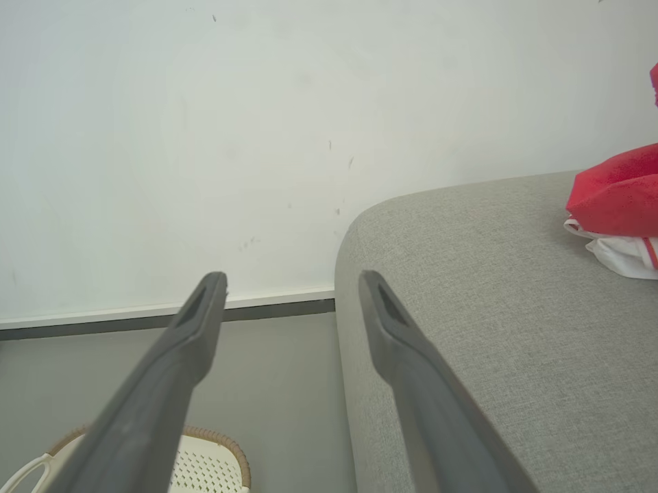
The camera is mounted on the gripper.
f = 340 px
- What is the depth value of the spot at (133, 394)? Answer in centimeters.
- 6.3 cm
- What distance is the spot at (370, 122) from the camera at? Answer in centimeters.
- 58.3 cm
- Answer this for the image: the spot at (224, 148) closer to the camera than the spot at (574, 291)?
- No
